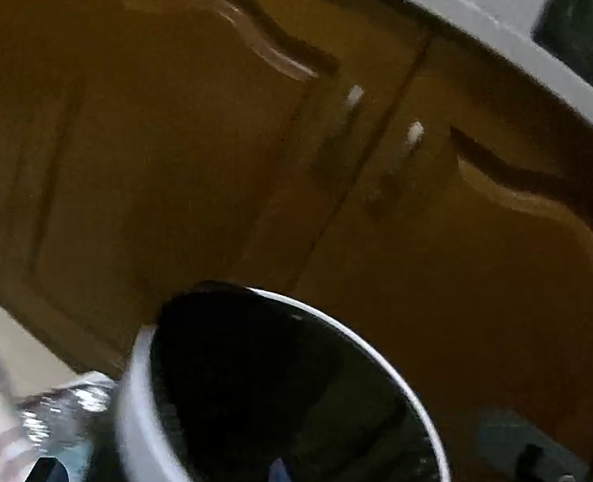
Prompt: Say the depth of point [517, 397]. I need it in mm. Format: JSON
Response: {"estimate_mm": 532}

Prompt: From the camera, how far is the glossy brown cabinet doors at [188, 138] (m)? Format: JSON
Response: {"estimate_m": 0.583}

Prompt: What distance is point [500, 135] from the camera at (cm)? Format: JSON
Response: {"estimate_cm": 47.2}

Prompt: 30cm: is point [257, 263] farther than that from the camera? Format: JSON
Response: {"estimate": true}

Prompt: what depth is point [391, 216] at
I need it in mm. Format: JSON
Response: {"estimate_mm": 532}

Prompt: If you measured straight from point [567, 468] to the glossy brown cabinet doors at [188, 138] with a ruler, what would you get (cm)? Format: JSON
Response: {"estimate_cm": 53.7}

